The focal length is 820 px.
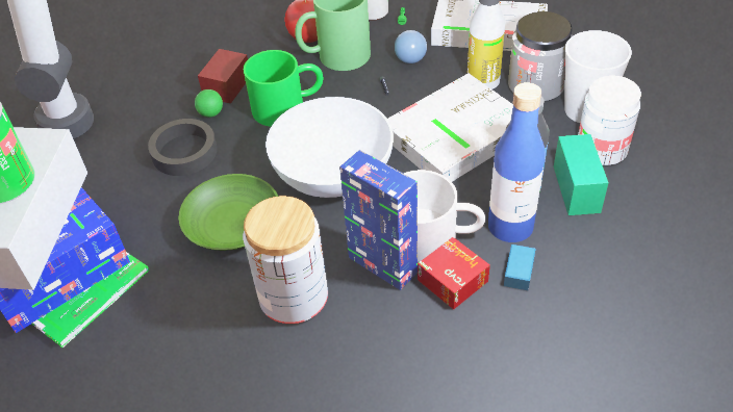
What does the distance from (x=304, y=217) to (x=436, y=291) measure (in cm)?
20.5

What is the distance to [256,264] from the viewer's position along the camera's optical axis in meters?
0.936

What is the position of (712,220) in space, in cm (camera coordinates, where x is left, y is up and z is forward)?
(-45.5, -1.9, 109.3)

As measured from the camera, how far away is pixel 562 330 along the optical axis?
0.990 meters

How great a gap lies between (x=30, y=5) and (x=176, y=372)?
1.755 feet

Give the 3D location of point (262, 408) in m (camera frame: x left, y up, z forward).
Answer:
(0.119, -0.233, 0.938)

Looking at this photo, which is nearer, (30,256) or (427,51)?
(30,256)

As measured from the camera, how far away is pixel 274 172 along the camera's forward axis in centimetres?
119.4

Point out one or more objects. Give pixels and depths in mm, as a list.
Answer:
- jar (285,259): 917 mm
- ball (208,103): 1251 mm

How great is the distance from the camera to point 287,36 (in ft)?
4.632

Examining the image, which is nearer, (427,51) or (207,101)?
(207,101)

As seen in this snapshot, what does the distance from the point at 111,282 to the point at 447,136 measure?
503mm

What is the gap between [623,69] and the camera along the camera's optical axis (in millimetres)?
1153

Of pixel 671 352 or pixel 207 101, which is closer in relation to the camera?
pixel 671 352

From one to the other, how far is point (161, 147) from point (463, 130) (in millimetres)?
453

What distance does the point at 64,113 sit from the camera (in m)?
1.243

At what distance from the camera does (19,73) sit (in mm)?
1168

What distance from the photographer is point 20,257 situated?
923 millimetres
